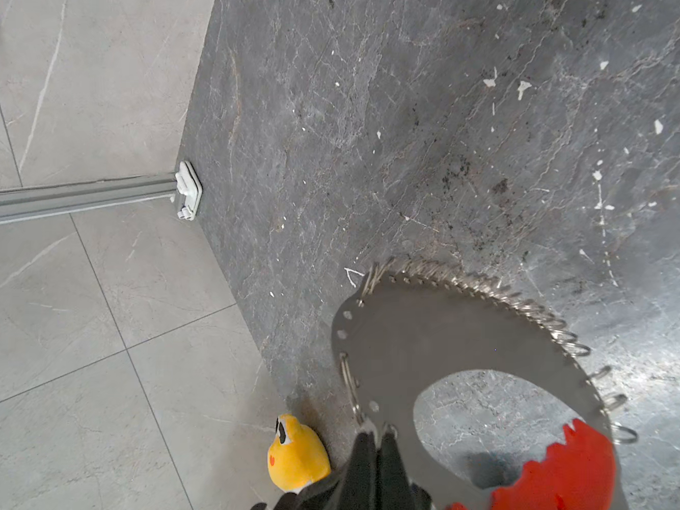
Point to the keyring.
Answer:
(407, 333)

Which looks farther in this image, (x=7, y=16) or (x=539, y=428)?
(x=7, y=16)

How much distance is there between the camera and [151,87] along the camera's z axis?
57.7 cm

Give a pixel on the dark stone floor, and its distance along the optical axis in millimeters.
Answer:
(439, 106), 268 millimeters

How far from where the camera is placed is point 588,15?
0.182 metres

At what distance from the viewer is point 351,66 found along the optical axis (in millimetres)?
324

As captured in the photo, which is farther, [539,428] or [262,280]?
[262,280]

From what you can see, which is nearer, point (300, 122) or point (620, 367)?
point (620, 367)

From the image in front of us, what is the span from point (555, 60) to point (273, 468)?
0.594 meters

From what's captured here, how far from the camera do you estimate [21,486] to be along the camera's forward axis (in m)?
0.538

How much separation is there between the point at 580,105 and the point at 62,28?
57.1 cm

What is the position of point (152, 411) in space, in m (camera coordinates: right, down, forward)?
(-0.321, 0.256, 0.638)

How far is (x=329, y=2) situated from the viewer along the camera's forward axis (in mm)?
323

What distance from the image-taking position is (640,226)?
188 mm

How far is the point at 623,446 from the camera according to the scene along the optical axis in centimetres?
22.6

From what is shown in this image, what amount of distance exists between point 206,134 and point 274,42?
241 millimetres

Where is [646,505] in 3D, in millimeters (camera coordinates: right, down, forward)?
(222, 170, 225)

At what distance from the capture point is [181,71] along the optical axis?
571mm

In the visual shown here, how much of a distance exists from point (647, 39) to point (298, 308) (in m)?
0.458
